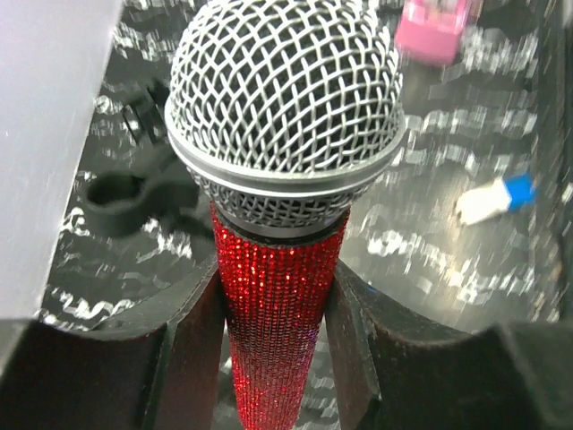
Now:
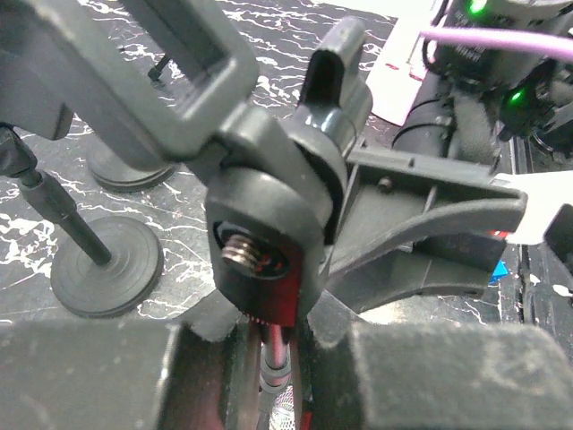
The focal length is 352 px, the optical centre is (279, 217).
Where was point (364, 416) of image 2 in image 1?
on the gripper
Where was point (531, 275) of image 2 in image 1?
[570, 185]
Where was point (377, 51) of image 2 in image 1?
out of view
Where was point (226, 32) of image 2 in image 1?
moved
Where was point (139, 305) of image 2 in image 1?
hidden
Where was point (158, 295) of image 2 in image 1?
hidden
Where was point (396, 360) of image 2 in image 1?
on the gripper
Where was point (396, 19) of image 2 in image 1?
out of view
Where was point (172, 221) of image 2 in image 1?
hidden
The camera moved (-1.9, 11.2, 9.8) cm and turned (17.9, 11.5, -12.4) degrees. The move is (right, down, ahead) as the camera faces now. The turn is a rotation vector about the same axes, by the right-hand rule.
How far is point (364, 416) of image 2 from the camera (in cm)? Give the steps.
Match in image 1: it moves with the camera, so can't triangulate
Estimated depth ≈ 3.5 cm
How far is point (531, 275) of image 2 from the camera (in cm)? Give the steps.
Match in image 1: (570, 185)
Lens distortion: small
With the camera's turn undone = (570, 185) rotated by (-17.9, -11.5, 12.4) degrees = (465, 344)
Parallax in y = 344 - 275 = 69 px
Pixels from centre = 344 - 217 = 127 px
Depth = (focal length · move down - pixels from centre · move ahead) / parallax = (352 · 11.2 - 127 · 9.8) / 69 = (3942.4 - 1244.6) / 69 = 2697.8 / 69 = 39.1 cm
